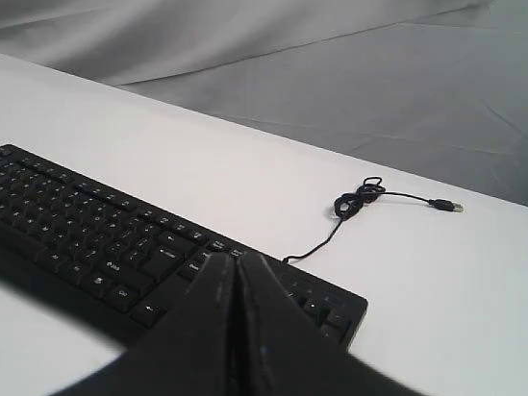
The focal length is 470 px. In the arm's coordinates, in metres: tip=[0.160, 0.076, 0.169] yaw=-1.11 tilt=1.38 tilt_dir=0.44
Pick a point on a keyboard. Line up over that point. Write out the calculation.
Keyboard: pixel (93, 233)
Spot straight below the gripper: below the image
Offset right in the image ≈ -0.099 m
Offset up in the image ≈ 0.252 m
Image right, in the arm's axes = (cos(yaw), sin(yaw)) = (cos(-1.11), sin(-1.11)) = (0.445, -0.896)
Image up, in the arm's axes = (-sin(yaw), cos(yaw)) = (0.896, 0.445)
Move = offset right × image right + offset up × image up = -0.099 × (0.445, -0.896) + 0.252 × (0.896, 0.445) = (0.182, 0.201) m
New position = tip + move = (0.160, 0.076) + (0.182, 0.201) = (0.342, 0.277) m
Length of the move = √(0.182² + 0.201²) = 0.271 m
Lined up before moving (within 0.02 m)? 0.271 ≥ 0.02, so no
